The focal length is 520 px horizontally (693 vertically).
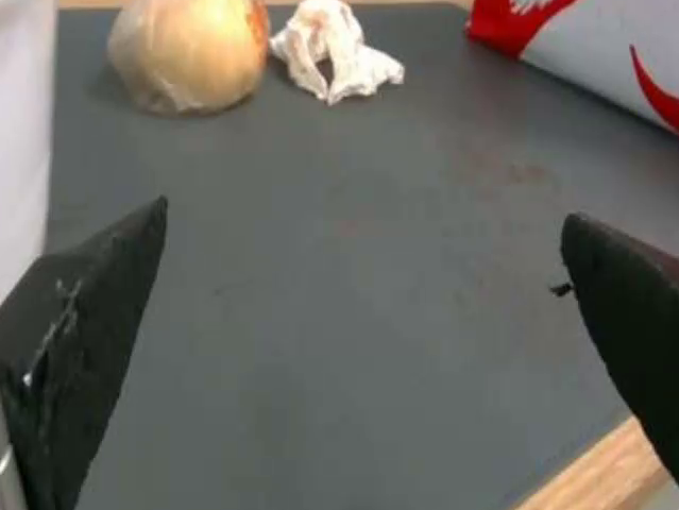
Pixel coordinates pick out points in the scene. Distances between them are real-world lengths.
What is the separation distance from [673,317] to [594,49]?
379 millimetres

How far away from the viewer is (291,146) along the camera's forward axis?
0.293 m

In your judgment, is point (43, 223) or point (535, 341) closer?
point (43, 223)

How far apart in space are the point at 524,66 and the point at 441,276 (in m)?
0.303

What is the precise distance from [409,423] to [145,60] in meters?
0.197

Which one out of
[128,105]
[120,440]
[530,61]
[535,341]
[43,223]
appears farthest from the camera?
[530,61]

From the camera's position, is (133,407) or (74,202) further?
(74,202)

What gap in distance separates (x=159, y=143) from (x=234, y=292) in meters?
0.100

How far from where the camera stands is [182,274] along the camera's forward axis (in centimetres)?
20.5

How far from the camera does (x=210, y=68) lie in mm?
274

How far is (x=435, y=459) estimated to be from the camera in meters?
0.170

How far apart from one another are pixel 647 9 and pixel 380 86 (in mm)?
196

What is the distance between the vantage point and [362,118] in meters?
0.335

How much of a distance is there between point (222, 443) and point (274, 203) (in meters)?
0.112

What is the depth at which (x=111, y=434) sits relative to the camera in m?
0.154

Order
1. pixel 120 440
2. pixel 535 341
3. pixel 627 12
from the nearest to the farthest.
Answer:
1. pixel 120 440
2. pixel 535 341
3. pixel 627 12

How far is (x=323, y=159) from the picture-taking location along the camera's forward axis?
28.9 cm

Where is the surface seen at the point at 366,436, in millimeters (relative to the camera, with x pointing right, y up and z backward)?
(9, -44, -171)

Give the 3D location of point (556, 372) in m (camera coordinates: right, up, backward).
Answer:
(0.085, -0.035, -0.207)

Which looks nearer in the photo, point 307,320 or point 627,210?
point 307,320

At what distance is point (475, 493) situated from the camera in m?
0.165

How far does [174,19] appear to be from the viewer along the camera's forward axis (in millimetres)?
263

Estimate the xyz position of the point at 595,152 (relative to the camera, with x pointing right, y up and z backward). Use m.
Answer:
(0.178, 0.054, -0.363)
